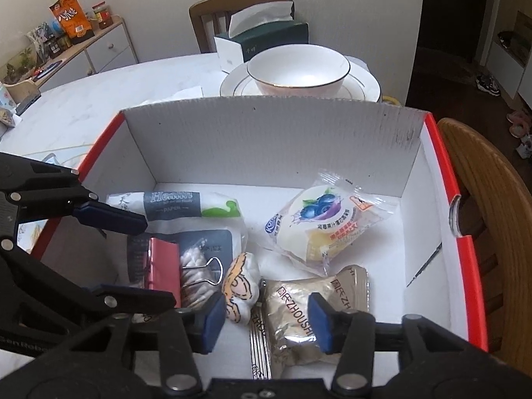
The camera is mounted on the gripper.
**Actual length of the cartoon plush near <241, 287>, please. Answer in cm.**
5.1 centimetres.

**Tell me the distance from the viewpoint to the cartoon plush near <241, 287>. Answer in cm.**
19.0 centimetres.

